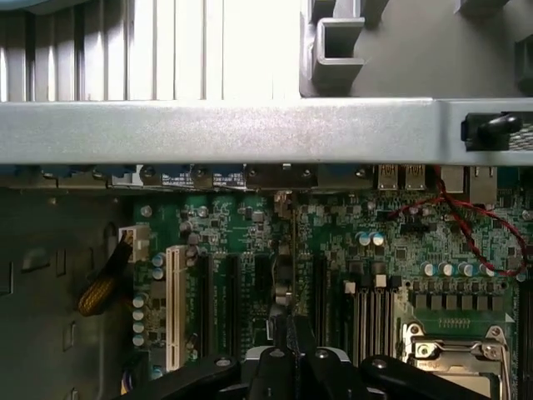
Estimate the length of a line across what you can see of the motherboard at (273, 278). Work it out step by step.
Actual span ≈ 27.5 cm
Edge pixels: (134, 270), (518, 293)
Span in pixels = √((518 - 134)² + (293 - 270)²) = 385 px
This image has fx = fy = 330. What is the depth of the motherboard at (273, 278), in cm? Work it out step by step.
Distance = focal length · actual span / span in pixels = 330 · 27.5 / 385 = 23.6 cm
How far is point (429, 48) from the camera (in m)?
0.243
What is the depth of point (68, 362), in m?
0.182
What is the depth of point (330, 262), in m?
0.234
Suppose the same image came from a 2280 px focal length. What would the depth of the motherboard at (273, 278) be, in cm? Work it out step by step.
Distance = focal length · actual span / span in pixels = 2280 · 27.5 / 385 = 162.9 cm
